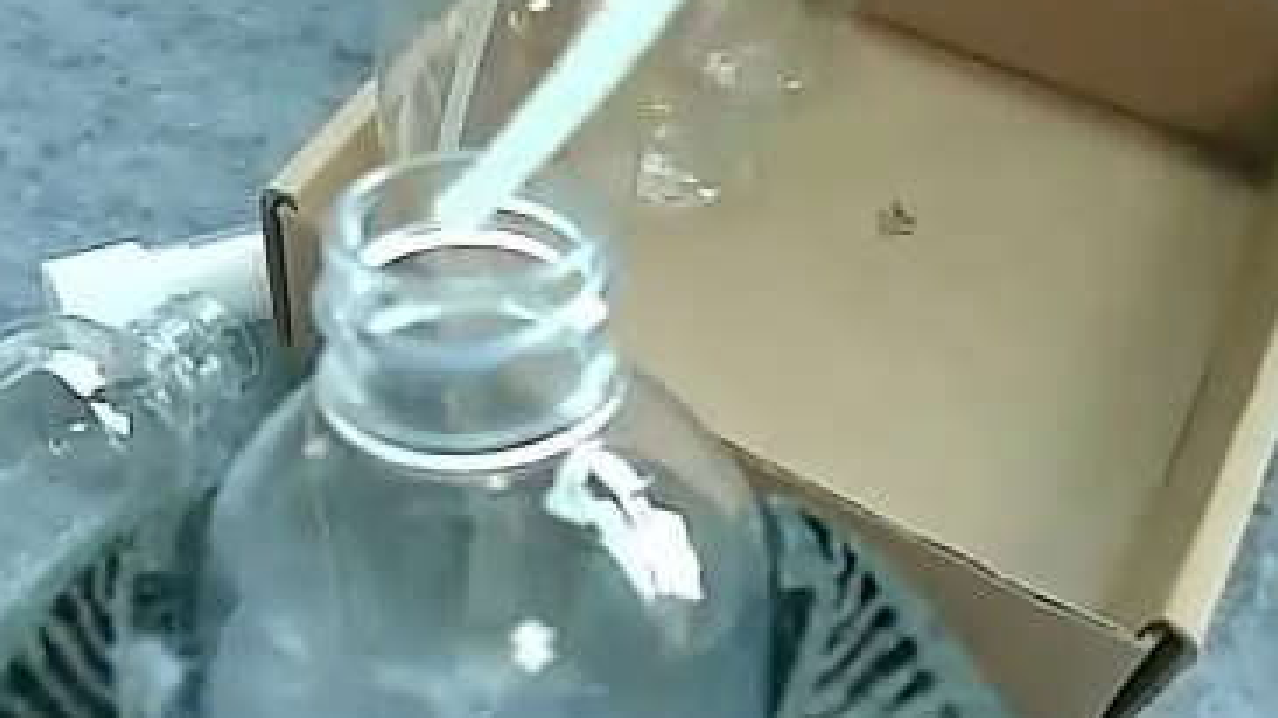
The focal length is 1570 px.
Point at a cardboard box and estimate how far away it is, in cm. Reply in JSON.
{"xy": [1006, 302], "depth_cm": 29.7}
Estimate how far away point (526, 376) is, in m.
0.10
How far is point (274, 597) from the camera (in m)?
0.11
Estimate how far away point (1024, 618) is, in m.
0.22
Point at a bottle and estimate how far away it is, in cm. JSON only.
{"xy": [484, 618], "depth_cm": 10.6}
